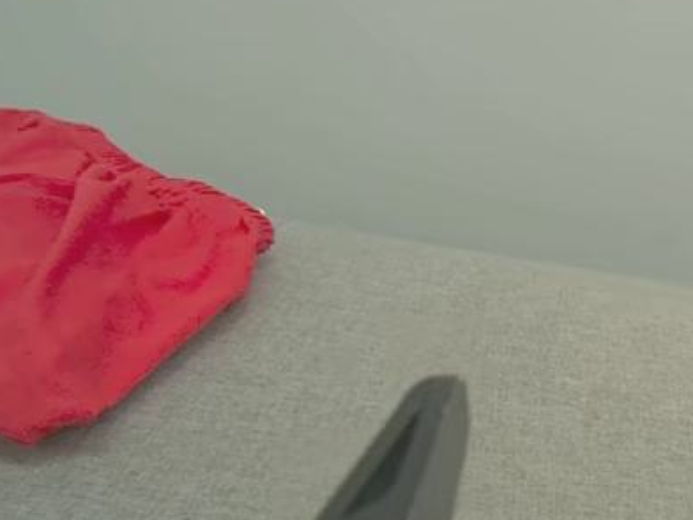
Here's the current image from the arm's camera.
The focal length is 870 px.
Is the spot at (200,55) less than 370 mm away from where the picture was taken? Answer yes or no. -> no
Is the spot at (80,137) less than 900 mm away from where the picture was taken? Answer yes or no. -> yes
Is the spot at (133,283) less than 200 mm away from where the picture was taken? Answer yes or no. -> no
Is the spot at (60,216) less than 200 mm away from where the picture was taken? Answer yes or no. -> no
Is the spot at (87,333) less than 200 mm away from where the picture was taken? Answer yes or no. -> no
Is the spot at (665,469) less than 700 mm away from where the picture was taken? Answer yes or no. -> yes
